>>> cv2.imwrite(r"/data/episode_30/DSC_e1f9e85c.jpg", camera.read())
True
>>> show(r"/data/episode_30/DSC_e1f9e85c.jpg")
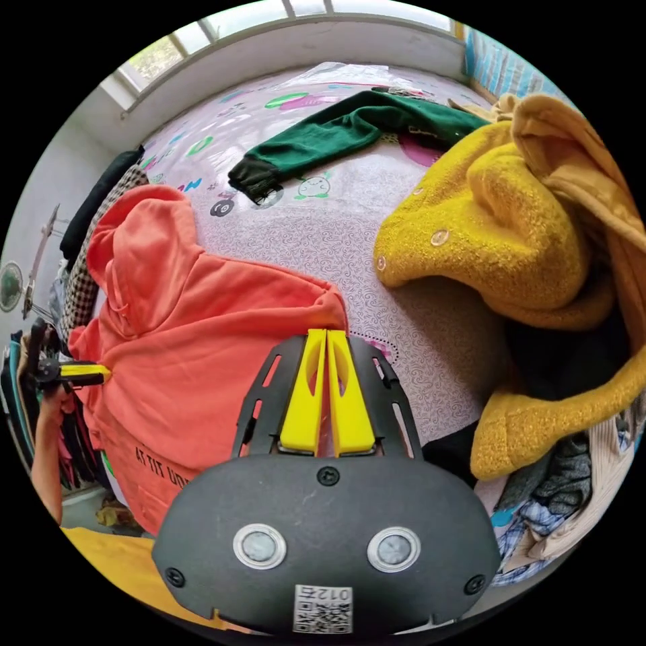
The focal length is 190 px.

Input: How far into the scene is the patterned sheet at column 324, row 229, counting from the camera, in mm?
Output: around 195 mm
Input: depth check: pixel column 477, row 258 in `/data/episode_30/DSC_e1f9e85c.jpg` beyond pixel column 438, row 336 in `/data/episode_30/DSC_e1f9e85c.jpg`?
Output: no
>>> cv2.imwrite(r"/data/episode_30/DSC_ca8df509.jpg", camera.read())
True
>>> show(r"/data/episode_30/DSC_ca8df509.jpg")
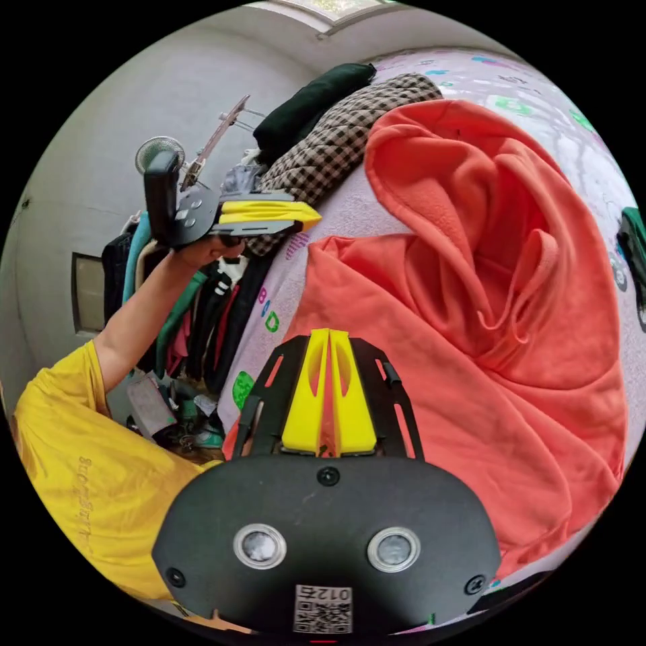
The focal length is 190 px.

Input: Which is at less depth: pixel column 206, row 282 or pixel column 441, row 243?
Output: pixel column 441, row 243
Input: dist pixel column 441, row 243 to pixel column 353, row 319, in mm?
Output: around 117 mm
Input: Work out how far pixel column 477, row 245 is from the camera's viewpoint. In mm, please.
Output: around 130 mm
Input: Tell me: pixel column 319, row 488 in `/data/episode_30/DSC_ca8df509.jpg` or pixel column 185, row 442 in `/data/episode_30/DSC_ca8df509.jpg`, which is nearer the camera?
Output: pixel column 319, row 488 in `/data/episode_30/DSC_ca8df509.jpg`
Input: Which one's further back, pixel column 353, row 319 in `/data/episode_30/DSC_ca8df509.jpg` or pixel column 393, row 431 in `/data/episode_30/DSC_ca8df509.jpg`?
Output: pixel column 353, row 319 in `/data/episode_30/DSC_ca8df509.jpg`
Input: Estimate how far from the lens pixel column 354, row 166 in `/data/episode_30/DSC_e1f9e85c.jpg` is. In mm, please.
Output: around 204 mm
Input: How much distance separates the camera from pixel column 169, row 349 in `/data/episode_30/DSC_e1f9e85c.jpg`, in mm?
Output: around 184 mm
